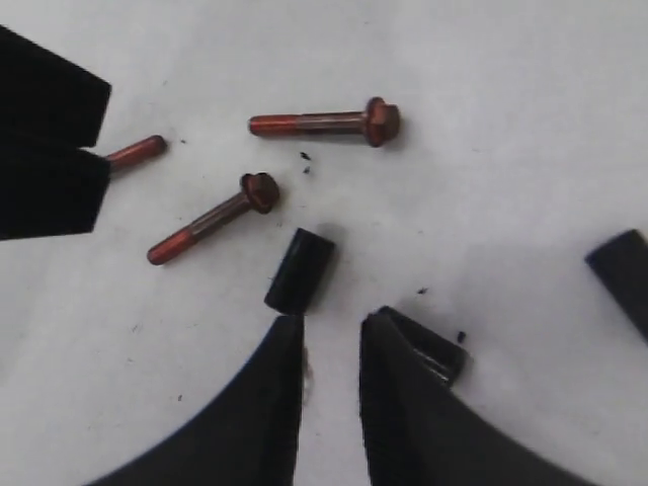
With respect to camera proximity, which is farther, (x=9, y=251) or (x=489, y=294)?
(x=9, y=251)

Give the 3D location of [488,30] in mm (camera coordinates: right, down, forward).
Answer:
(63, -76, 200)

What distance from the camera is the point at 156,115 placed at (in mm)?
269

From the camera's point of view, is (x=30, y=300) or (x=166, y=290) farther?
(x=30, y=300)

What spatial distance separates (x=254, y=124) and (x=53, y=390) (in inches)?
6.64

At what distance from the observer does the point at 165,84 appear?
272mm

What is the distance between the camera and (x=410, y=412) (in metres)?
0.077

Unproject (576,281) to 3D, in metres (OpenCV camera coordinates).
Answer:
(0.082, 0.020, 0.166)

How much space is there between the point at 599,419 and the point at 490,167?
0.298ft

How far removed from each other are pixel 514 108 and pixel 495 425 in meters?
0.114

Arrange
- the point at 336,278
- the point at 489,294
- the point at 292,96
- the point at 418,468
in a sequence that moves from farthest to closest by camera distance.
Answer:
the point at 292,96 → the point at 336,278 → the point at 489,294 → the point at 418,468

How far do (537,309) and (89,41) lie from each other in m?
0.297

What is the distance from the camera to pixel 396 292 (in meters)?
0.191

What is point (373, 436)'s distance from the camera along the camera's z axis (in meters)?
0.099

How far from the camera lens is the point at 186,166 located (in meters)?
0.251

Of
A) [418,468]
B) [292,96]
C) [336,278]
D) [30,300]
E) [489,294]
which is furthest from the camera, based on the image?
[30,300]

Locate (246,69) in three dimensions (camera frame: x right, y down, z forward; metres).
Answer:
(-0.042, -0.077, 0.250)

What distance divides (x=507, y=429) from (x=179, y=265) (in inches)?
6.18

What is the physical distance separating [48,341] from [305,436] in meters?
0.156

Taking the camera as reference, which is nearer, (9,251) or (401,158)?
(401,158)

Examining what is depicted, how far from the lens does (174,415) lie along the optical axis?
0.219 m

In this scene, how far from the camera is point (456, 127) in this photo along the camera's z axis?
196 millimetres

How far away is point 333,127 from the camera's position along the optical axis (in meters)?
0.210
